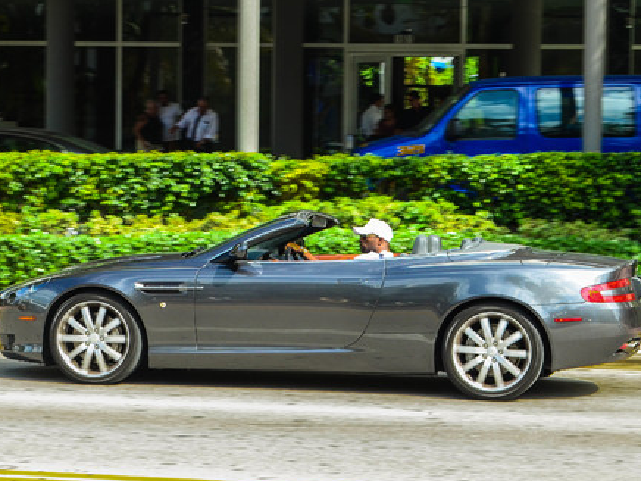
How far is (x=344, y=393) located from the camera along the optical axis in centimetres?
937

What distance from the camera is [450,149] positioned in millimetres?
17365

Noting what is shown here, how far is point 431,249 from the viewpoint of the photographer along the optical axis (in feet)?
30.9

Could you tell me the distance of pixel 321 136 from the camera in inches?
1057

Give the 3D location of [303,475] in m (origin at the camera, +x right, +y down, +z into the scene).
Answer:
(-0.09, 1.23, 6.78)

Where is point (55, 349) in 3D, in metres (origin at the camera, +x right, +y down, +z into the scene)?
(-1.93, 0.79, 9.39)

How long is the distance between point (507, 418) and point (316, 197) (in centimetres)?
743

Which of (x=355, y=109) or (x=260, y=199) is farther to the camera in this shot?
(x=355, y=109)

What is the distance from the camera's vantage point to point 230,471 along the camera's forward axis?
6.85 meters

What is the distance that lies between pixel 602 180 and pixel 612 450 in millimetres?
7959

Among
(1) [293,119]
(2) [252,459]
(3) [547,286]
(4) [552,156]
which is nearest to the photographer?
(2) [252,459]

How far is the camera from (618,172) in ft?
49.7

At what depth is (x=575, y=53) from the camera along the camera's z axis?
1059 inches

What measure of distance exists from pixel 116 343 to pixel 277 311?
4.03 feet

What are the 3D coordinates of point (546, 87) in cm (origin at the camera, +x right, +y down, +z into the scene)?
(303, -205, 1759)

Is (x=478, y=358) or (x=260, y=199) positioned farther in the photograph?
(x=260, y=199)

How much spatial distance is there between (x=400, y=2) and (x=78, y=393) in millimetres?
18882

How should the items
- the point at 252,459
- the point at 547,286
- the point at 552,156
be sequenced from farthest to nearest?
the point at 552,156
the point at 547,286
the point at 252,459

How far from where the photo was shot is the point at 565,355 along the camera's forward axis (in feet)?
29.2

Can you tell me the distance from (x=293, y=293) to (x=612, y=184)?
711 centimetres

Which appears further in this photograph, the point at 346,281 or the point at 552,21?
the point at 552,21

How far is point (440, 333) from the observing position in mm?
8971

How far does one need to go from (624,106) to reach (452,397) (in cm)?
949
